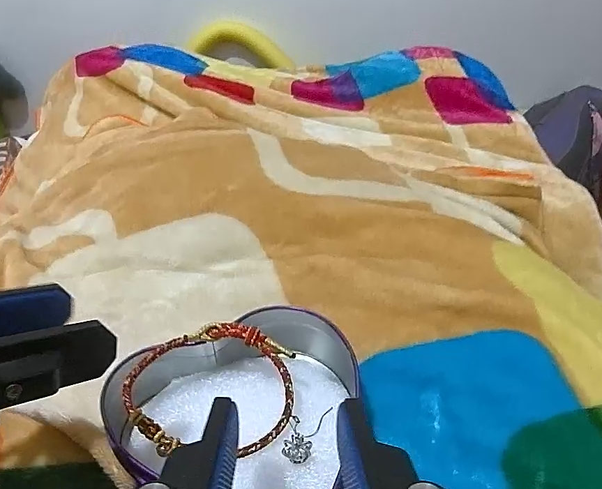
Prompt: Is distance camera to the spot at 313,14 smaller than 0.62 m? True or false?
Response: False

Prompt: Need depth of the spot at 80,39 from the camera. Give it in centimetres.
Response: 130.4 cm

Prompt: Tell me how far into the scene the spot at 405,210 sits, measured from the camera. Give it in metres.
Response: 0.283 m

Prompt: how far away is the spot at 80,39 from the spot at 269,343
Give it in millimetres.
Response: 1602 mm

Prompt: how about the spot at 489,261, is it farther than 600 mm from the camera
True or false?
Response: False

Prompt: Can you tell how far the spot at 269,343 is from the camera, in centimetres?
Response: 16.5 cm

